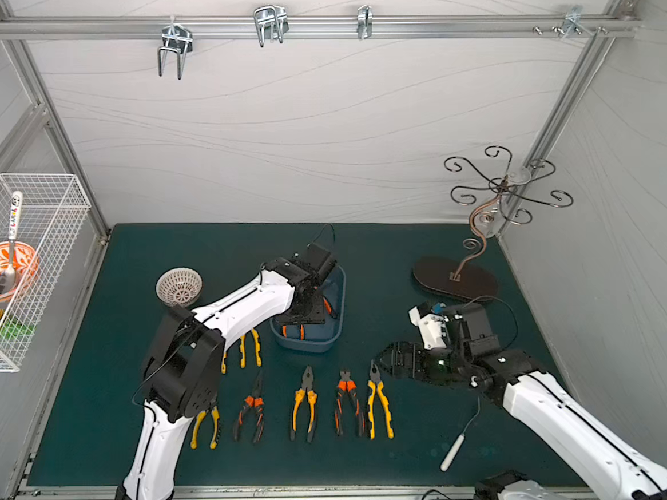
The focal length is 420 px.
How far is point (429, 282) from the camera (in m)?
1.098
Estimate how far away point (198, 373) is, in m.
0.530
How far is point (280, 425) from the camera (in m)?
0.864
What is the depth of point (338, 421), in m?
0.857
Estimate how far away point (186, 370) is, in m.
0.534
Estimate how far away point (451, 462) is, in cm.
81.5
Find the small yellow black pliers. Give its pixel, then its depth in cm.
(375, 385), 91.4 cm
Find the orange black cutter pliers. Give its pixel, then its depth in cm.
(346, 385), 91.4 cm
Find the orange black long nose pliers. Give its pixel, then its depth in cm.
(250, 402), 88.8 cm
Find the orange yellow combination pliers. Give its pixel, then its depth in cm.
(307, 389), 90.8 cm
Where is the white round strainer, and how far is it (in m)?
(179, 287), 1.082 m
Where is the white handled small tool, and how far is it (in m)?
(460, 439), 0.841 m
